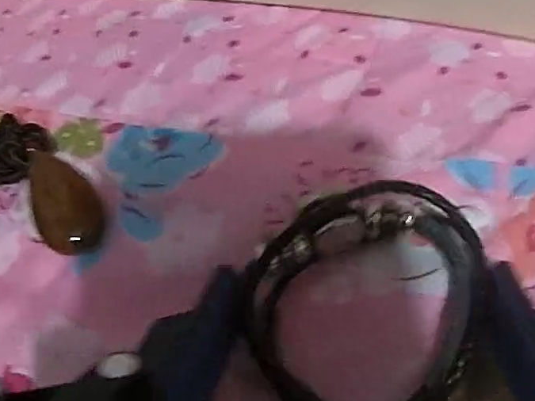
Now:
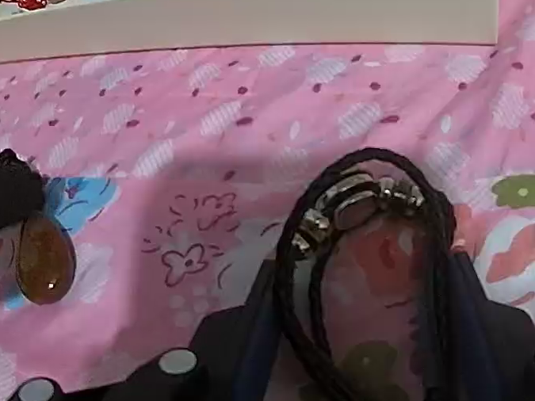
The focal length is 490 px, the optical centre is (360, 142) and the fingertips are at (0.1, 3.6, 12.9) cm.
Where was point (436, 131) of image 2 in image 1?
out of view
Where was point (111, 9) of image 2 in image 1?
out of view
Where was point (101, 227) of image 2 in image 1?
[205, 187]
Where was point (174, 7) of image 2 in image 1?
out of view
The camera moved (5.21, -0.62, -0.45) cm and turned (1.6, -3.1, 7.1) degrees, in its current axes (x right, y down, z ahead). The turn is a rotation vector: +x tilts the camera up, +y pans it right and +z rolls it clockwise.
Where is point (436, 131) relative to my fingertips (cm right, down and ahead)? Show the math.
Match in image 1: out of view, so can't triangulate
Depth ≈ 15.5 cm
Right of the camera = (x - centre x) * depth / focal length = (436 - 360) * 15.5 / 490 = 2.4 cm
Down from the camera = (y - centre y) * depth / focal length = (131 - 142) * 15.5 / 490 = -0.3 cm
From the fingertips = (right, down, depth) - fingertips = (2.4, -0.3, 15.5) - (0.1, 3.6, 12.9) = (2.3, -3.9, 2.6) cm
Would the fingertips close on that exact spot? no
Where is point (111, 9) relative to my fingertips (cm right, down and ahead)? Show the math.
Match in image 1: out of view, so can't triangulate
Depth ≈ 20.0 cm
Right of the camera ≈ -11.6 cm
Down from the camera ≈ -6.1 cm
From the fingertips = (right, down, depth) - fingertips = (-11.6, -6.1, 20.0) - (0.1, 3.6, 12.9) = (-11.7, -9.7, 7.1) cm
Would the fingertips close on that exact spot? no
